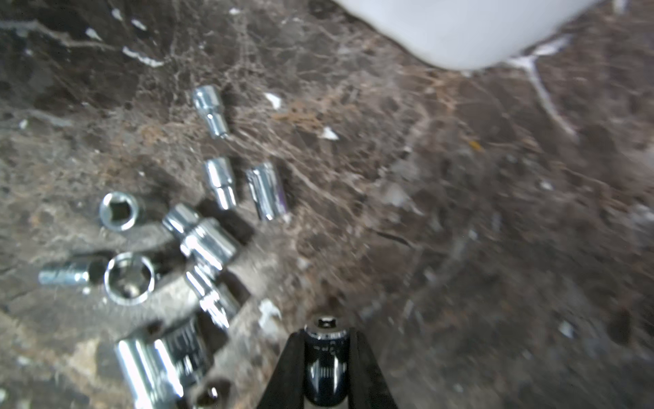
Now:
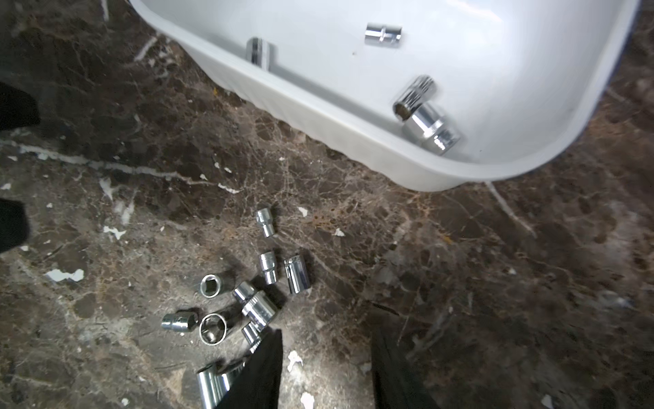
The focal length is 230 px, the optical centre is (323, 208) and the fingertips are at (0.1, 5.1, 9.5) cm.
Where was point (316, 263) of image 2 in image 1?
[296, 179]
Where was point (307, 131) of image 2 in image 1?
out of view
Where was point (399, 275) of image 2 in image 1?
[411, 193]
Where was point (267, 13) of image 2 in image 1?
out of view
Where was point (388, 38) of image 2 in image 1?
out of view
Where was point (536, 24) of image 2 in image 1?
out of view
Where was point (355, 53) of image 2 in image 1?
out of view
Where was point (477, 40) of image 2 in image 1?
out of view
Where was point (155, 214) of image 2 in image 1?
[5, 97]
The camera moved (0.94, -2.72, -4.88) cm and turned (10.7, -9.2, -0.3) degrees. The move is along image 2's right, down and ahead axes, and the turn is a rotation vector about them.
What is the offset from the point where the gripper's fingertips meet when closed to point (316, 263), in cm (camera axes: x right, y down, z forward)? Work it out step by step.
Match in image 1: (296, 179)
Lens distortion: small, but non-square pixels can throw off triangulation
Estimated depth ≈ 15.6 cm
Right of the camera ≈ -0.5 cm
Down from the camera ≈ 3.4 cm
Offset = (right, down, depth) − fingertips = (-0.5, 3.4, 15.6) − (0.1, 5.1, 9.5) = (-0.6, -1.7, 6.1) cm
Between the fingers? no
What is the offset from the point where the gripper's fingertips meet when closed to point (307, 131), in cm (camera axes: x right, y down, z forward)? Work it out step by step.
Match in image 1: out of view, so can't triangulate
Estimated depth ≈ 15.3 cm
Right of the camera ≈ -1.1 cm
Down from the camera ≈ -4.8 cm
Offset = (right, down, depth) − fingertips = (-1.1, -4.8, 15.3) − (0.1, 5.1, 9.5) = (-1.2, -9.9, 5.8) cm
Between the fingers? no
